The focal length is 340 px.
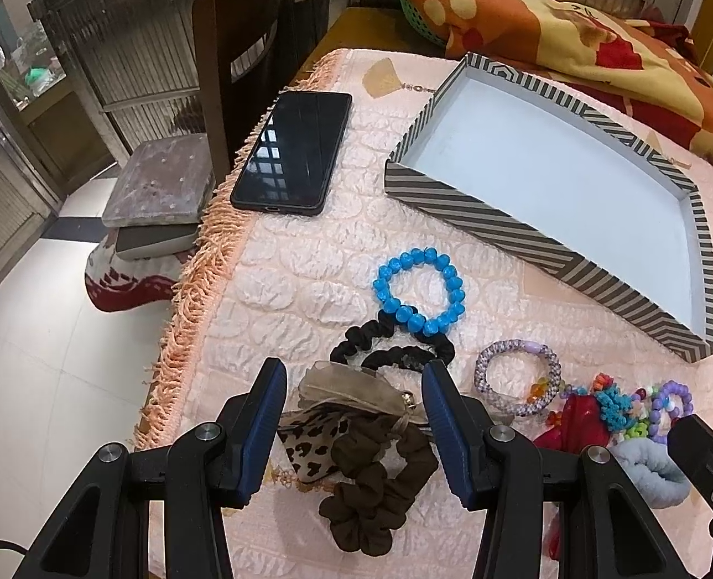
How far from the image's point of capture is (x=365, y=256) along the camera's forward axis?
0.757 feet

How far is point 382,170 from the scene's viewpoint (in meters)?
0.268

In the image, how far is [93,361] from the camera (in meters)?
0.967

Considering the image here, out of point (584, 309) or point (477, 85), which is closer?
point (584, 309)

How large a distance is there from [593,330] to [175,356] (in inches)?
11.53

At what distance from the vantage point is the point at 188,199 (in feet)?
1.982

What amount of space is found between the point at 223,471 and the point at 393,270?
0.174 meters

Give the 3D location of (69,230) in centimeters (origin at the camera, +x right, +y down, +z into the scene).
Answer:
(-144.3, -29.4, 125.3)

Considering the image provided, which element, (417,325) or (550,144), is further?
(550,144)

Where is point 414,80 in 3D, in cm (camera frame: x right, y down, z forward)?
(6.5, -23.5, 32.9)

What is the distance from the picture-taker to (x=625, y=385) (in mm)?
186

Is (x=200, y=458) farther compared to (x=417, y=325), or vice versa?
(x=417, y=325)

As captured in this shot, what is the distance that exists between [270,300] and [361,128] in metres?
0.183

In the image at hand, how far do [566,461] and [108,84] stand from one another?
1192 millimetres

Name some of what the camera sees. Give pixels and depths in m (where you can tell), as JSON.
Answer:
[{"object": "black scrunchie", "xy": [391, 354], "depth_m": 0.190}, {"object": "brown scrunchie", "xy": [374, 485], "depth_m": 0.154}, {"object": "wooden chair", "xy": [235, 53], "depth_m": 0.325}, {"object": "striped tray", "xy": [495, 228], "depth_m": 0.217}, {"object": "black phone", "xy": [296, 150], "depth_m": 0.269}, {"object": "blue bead bracelet", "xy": [421, 291]}]

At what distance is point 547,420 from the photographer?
180mm

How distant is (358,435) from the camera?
164 millimetres

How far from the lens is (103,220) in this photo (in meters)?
0.596
